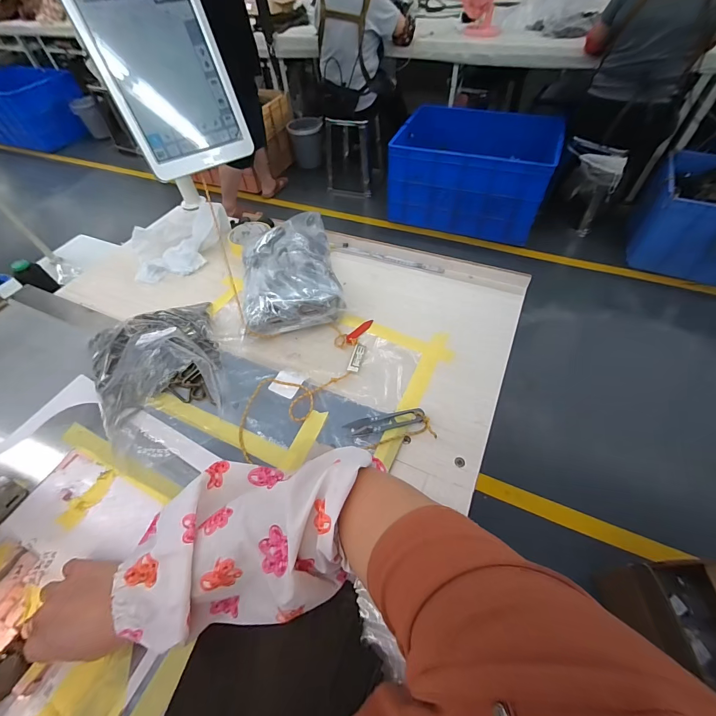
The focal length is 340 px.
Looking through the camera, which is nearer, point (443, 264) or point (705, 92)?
point (443, 264)

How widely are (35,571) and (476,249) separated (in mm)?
2200

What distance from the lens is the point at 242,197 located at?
2.364 m

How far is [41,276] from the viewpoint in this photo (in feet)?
2.552

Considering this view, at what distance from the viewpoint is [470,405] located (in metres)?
0.450

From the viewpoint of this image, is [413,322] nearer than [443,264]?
Yes

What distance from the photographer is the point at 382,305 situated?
0.567m

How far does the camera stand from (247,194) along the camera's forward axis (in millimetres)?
2386

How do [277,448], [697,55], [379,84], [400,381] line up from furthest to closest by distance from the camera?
[379,84] → [697,55] → [400,381] → [277,448]

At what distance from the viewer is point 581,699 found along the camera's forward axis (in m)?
0.118

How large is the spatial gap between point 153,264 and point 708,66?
8.223 feet

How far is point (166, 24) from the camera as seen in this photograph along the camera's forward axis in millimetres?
419

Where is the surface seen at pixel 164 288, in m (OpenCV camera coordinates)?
(-0.364, -0.131, 0.643)

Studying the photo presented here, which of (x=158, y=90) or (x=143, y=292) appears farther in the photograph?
(x=143, y=292)

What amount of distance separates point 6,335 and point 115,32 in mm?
501

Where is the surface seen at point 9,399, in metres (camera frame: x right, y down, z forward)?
(-0.598, 0.071, 0.584)

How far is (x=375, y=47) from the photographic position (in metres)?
1.897

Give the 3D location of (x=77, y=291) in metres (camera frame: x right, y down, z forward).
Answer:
(-0.528, -0.125, 0.640)

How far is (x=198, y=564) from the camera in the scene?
0.900 feet

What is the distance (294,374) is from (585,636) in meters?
0.401

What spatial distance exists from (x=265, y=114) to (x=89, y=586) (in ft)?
9.291

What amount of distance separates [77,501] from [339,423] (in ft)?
1.024

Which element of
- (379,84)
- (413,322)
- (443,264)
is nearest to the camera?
(413,322)
